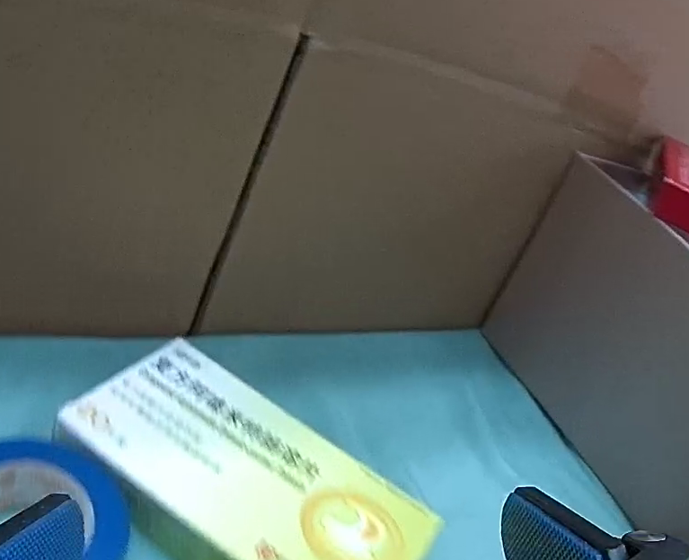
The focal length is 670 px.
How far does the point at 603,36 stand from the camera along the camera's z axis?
28.3 centimetres

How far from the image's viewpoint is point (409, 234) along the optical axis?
30.7 centimetres

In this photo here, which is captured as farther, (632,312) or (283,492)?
(632,312)

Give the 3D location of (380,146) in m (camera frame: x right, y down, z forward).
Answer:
(0.015, -0.053, 0.265)

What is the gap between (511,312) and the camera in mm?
367

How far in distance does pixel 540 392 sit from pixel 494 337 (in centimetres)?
4.4

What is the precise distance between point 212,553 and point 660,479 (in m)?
0.21

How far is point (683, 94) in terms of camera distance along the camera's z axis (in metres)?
0.34

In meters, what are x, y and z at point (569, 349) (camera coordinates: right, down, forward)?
(0.116, 0.034, 0.333)

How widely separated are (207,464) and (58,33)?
14.0 centimetres

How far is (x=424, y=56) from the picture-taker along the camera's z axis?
0.25 metres

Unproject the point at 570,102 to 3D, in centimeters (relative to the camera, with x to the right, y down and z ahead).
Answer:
(10.8, -8.6, 30.2)

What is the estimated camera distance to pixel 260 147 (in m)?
0.24

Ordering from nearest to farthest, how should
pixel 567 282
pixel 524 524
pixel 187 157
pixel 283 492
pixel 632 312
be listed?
pixel 524 524
pixel 283 492
pixel 187 157
pixel 632 312
pixel 567 282

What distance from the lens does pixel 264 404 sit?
23.7 cm

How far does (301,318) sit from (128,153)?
124 millimetres

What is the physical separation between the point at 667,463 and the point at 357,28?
230mm

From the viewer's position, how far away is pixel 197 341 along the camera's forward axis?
0.28m

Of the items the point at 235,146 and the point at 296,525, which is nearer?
the point at 296,525

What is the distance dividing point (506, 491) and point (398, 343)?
9.6 cm

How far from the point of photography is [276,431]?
22.8cm

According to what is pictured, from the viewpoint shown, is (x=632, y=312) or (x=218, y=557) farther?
(x=632, y=312)

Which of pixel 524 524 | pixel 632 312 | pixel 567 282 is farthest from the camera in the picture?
pixel 567 282
